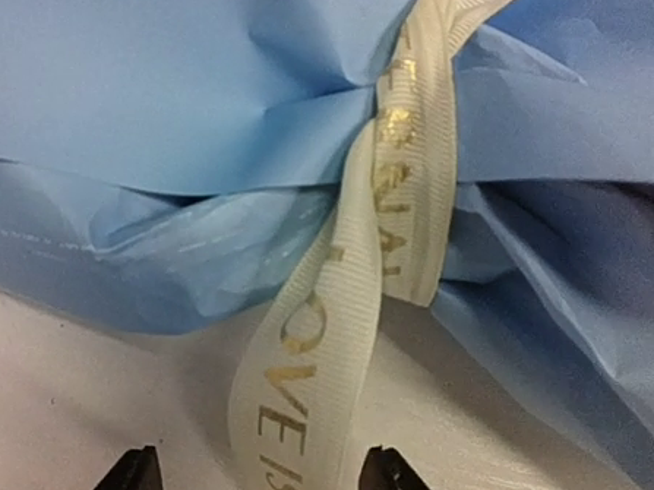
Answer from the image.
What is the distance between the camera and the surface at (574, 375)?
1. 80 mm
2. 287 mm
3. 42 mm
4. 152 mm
1
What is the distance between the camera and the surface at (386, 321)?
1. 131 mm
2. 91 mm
1
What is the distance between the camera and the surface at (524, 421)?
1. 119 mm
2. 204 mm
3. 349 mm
1
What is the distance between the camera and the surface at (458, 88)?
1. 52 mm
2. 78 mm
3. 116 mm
2
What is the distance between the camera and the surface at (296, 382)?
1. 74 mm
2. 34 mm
1
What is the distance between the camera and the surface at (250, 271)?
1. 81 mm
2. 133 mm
1
